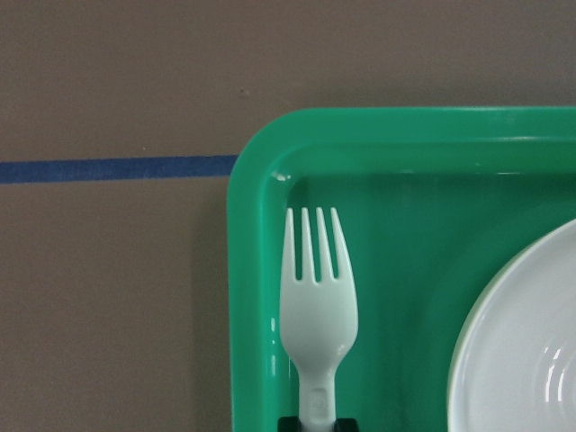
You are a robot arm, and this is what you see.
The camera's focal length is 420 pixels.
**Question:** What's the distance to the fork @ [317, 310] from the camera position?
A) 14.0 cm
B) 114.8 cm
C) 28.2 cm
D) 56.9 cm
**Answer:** A

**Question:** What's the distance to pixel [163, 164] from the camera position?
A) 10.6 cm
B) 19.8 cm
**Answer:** B

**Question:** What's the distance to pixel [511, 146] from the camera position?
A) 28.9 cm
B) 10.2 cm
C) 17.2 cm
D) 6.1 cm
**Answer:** C

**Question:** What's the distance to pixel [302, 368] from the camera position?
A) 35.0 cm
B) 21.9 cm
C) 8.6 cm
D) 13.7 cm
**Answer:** D

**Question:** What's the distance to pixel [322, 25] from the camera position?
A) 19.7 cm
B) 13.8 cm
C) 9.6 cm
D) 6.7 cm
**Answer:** A

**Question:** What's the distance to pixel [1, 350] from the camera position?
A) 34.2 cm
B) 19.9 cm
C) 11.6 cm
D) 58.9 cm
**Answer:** B

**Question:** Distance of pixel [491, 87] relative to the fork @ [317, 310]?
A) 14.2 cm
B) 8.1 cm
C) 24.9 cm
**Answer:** A

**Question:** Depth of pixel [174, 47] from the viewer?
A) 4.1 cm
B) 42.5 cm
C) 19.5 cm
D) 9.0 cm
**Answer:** C

